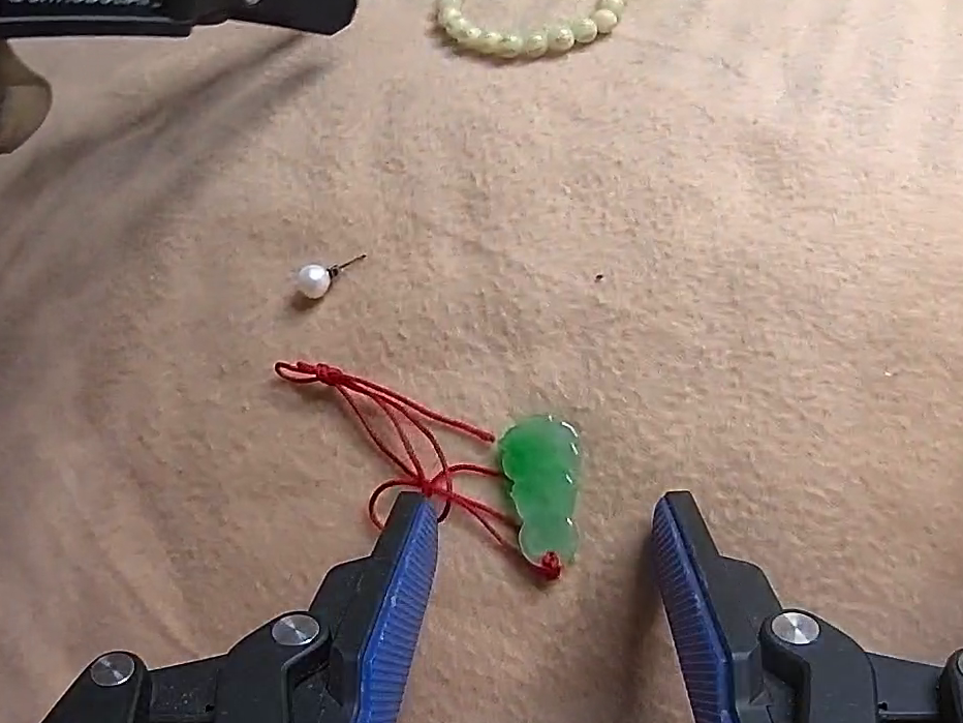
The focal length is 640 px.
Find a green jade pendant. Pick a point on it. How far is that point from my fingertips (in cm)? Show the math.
Where the fingertips would meet: pixel (550, 519), depth ~ 12.9 cm
Green jade pendant: pixel (544, 481), depth ~ 13.2 cm
Ahead = object depth - fingertip depth = 13.2 - 12.9 = 0.3 cm
Right of the fingertips ~ -0.1 cm
Down from the fingertips ~ -0.8 cm
Total distance = sqrt(ahead**2 + right**2 + down**2) = sqrt(0.3**2 + (-0.1)**2 + (-0.8)**2) = 0.9 cm
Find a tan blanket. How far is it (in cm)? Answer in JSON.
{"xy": [766, 238], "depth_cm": 14.5}
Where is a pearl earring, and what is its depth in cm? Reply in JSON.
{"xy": [313, 279], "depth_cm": 15.2}
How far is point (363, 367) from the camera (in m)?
0.149
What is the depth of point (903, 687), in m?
0.064
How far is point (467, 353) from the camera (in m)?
0.146
